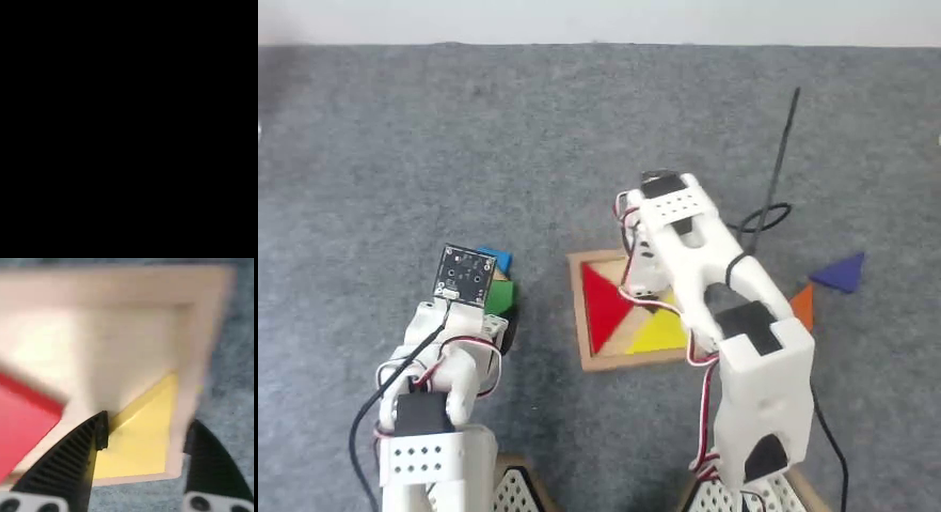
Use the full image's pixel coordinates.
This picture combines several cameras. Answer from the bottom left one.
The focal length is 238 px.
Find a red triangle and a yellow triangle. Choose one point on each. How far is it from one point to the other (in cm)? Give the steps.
Red triangle: pixel (1, 422), depth ~ 11.3 cm
Yellow triangle: pixel (143, 438), depth ~ 13.2 cm
Gap in the image plane ~ 6.9 cm
Depth gap = 13.2 - 11.3 = 1.9 cm
Distance = sqrt(gap in the image plane**2 + depth gap**2) = sqrt(6.9**2 + 1.9**2) = 7.2 cm
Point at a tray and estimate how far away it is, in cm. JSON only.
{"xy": [117, 285], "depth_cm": 7.8}
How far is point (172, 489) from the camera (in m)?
0.173
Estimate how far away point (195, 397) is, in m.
0.113
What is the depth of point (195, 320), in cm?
8.7
